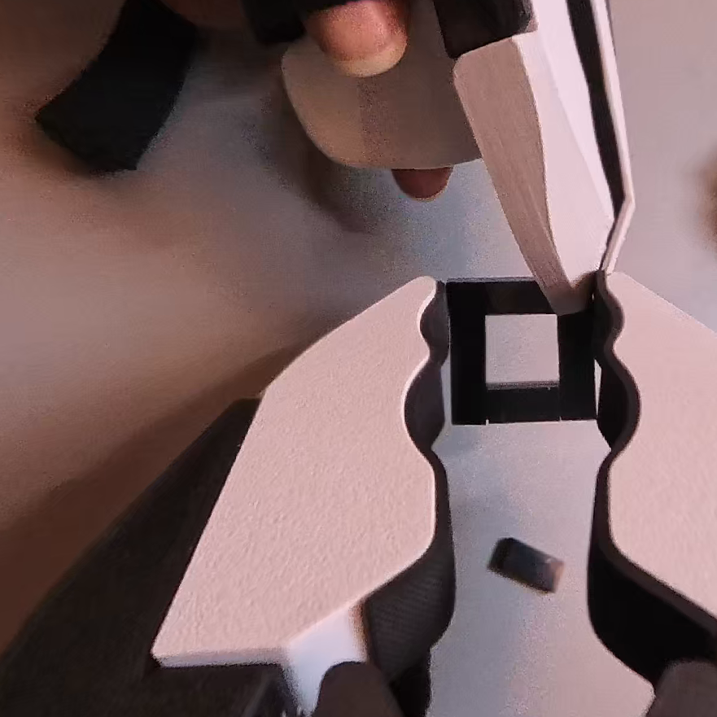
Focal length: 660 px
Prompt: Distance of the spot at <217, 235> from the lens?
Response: about 18.0 cm

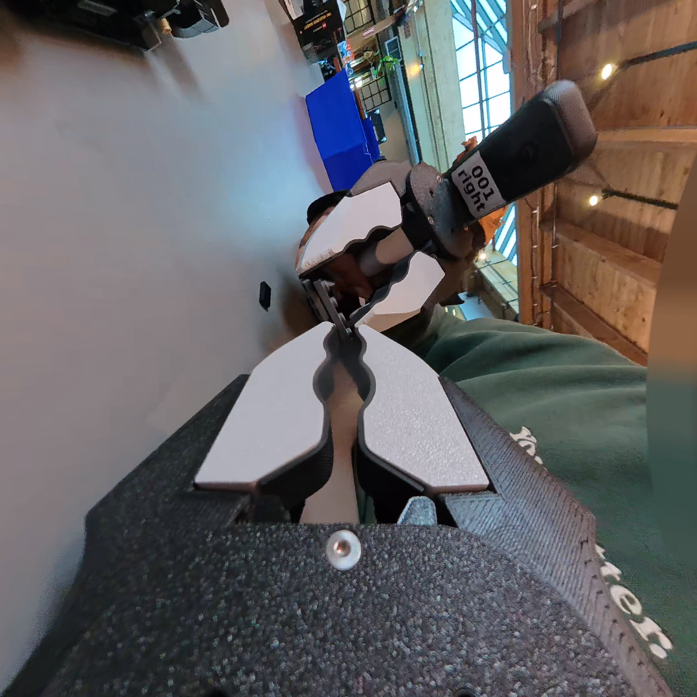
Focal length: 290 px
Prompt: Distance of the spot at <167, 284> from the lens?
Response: about 11.5 cm

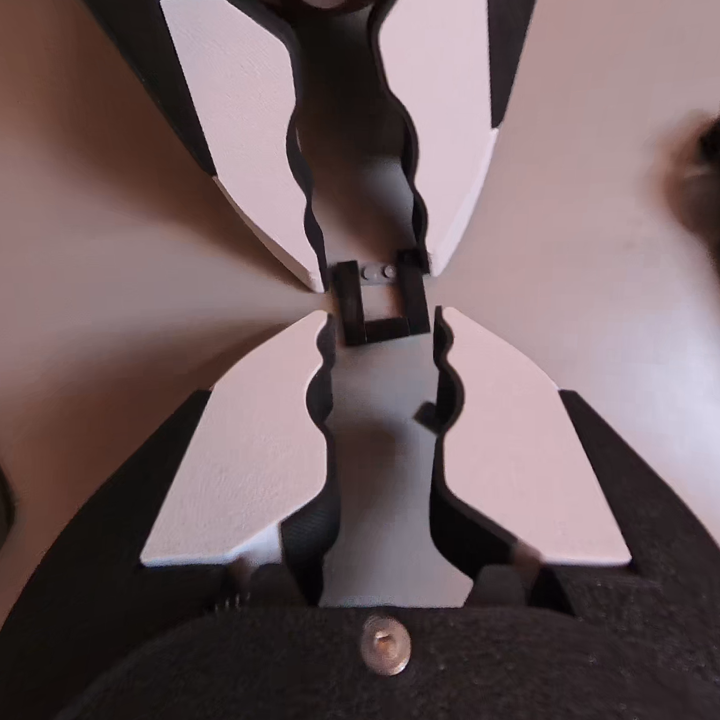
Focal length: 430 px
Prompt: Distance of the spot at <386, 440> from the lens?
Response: about 16.6 cm

